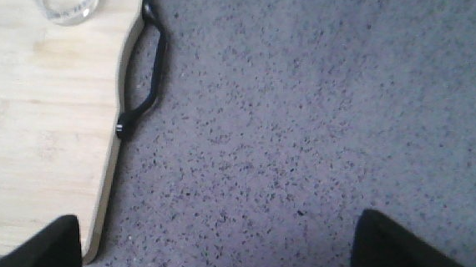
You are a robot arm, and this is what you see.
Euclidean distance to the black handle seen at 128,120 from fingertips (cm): 17.5
